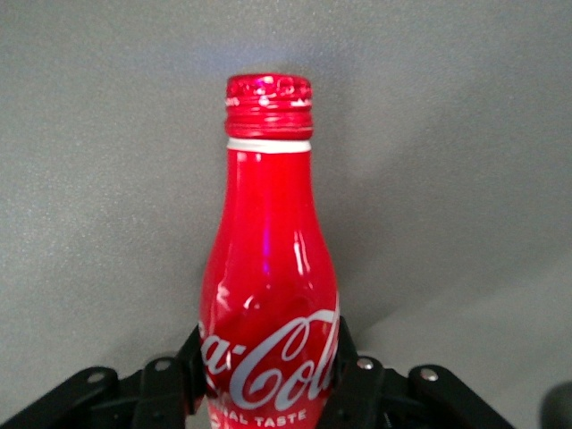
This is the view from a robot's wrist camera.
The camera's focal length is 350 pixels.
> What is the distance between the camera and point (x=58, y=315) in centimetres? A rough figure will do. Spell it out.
Fifteen centimetres
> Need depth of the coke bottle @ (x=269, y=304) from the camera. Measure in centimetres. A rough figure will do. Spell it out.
Nine centimetres
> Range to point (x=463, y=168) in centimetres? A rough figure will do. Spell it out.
Fourteen centimetres
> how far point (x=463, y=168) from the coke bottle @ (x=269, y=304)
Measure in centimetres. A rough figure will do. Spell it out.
Ten centimetres
